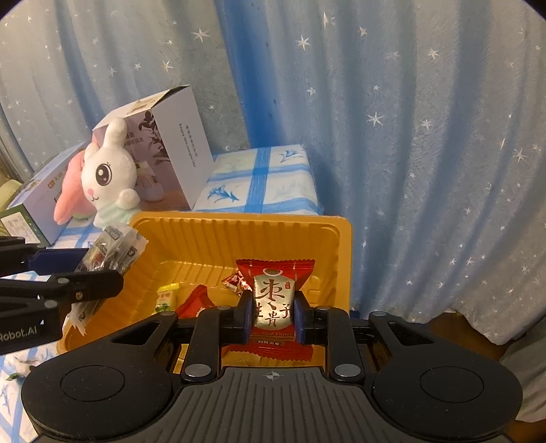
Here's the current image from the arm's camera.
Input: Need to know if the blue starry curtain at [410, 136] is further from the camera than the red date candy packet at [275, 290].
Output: Yes.
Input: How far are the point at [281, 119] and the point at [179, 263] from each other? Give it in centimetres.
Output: Around 36.9 centimetres.
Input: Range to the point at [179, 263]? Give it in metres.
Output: Around 0.324 metres.
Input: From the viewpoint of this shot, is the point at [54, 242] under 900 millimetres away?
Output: Yes.
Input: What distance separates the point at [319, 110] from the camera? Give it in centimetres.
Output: Around 45.3 centimetres.
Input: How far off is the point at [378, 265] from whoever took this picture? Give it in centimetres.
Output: Around 69.7 centimetres.
